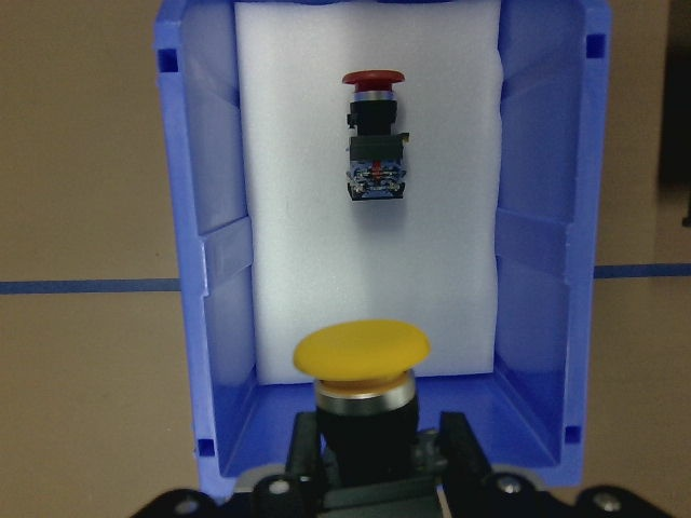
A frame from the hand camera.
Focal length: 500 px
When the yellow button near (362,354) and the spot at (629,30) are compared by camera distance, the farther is the spot at (629,30).
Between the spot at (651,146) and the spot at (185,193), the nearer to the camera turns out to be the spot at (185,193).
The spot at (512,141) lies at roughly 336mm from the camera.
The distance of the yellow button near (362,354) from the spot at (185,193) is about 163mm.
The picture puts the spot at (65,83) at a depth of 379mm.
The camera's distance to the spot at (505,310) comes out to 360mm.
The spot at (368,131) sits 333mm from the camera.
